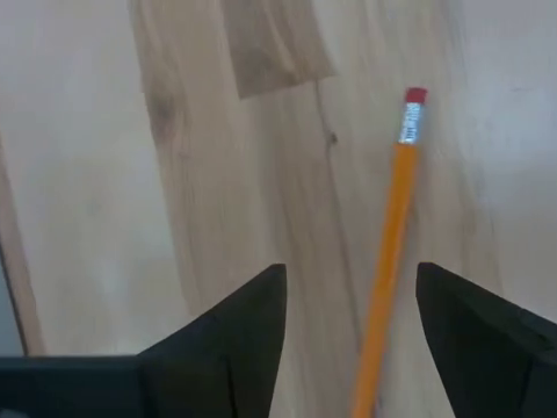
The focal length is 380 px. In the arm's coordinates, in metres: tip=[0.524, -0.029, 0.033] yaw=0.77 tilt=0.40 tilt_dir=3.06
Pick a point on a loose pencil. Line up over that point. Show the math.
Loose pencil: pixel (390, 237)
Where the gripper would land: (370, 253)
Error right in the image ≈ 0.007 m
Error up in the image ≈ 0.007 m
Image right, in the arm's axes = (cos(yaw), sin(yaw)) = (cos(0.77), sin(0.77)) = (0.718, 0.696)
Image up, in the arm's axes = (-sin(yaw), cos(yaw)) = (-0.696, 0.718)
Move = error right * image right + error up * image up = 0.007 * (0.718, 0.696) + 0.007 * (-0.696, 0.718) = (0.000, 0.010) m
Goal = tip + move = (0.524, -0.029) + (0.000, 0.010) = (0.524, -0.019) m
Distance to move = sqrt(0.000^2 + 0.010^2) = 0.010 m
Lined up to begin with (within 0.02 m)? 0.010 < 0.02, so yes
